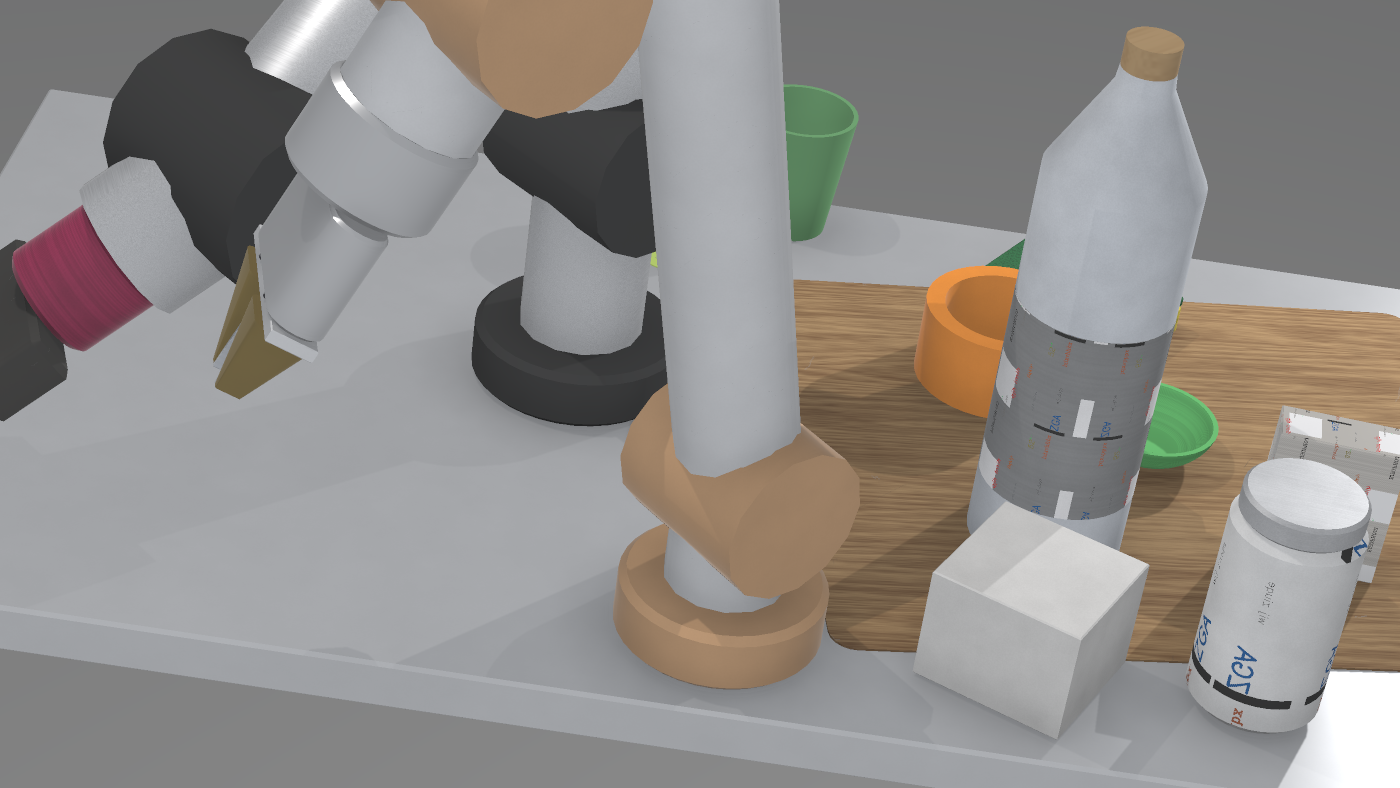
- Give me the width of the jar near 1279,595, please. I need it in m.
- 0.07 metres
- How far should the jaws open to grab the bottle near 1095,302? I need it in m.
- 0.09 metres
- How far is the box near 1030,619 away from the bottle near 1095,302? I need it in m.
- 0.17 metres
